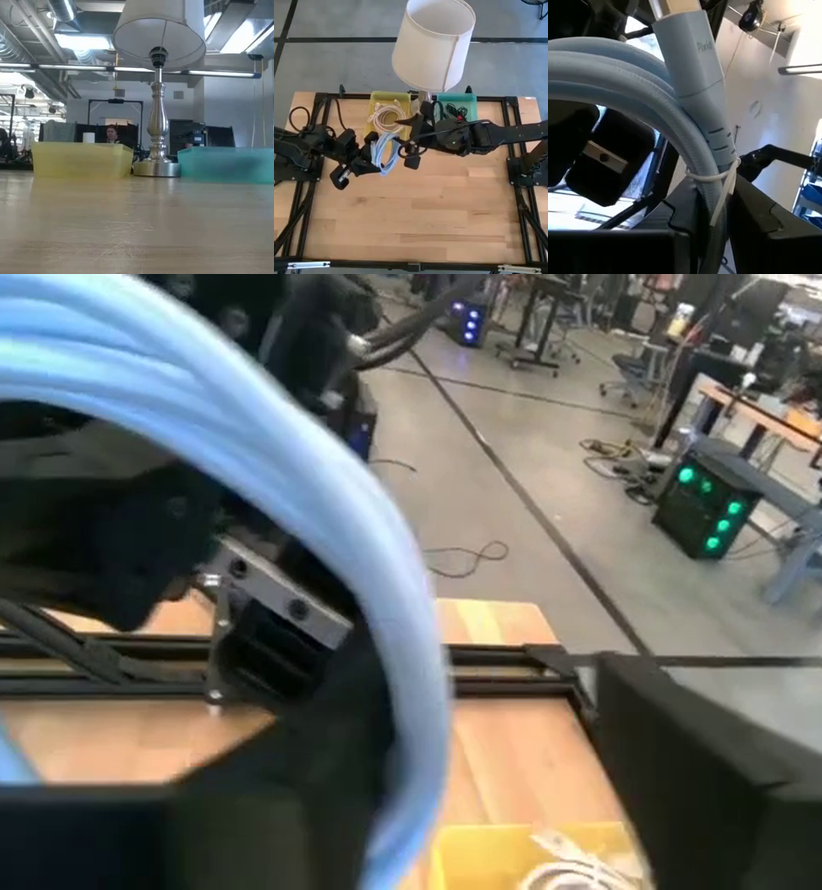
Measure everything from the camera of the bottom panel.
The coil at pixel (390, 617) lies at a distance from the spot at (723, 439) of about 4.18 m.
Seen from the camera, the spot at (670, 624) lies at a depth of 2.55 m.
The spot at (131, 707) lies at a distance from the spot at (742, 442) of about 4.02 m.
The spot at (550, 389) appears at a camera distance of 5.46 m.
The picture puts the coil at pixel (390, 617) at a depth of 0.08 m.
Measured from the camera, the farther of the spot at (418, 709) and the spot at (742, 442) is the spot at (742, 442).
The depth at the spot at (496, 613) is 0.80 m.
